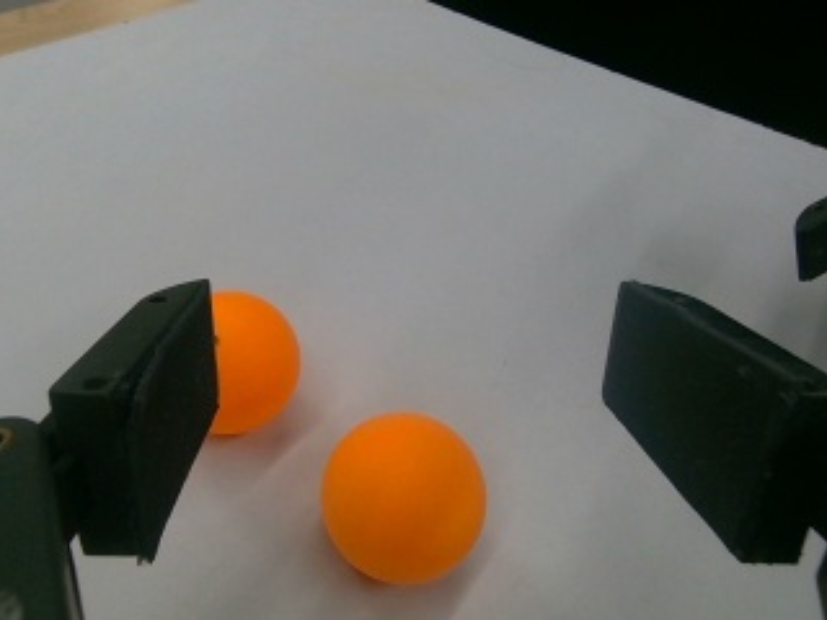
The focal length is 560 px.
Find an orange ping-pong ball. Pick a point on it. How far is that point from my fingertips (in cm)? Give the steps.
Where the fingertips would meet: pixel (404, 320), depth ≈ 11.2 cm
Orange ping-pong ball: pixel (404, 492), depth ≈ 12.2 cm
Forward = object depth − fingertip depth = 12.2 − 11.2 = 1.0 cm
Right of the fingertips ≈ 0.1 cm
Down from the fingertips ≈ 3.8 cm
Straight-line distance = √(forward² + right² + down²) = √(1.0² + 0.1² + 3.8²) = 3.9 cm
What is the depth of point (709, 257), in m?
0.249
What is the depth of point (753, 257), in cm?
25.2
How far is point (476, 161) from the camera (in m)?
0.281
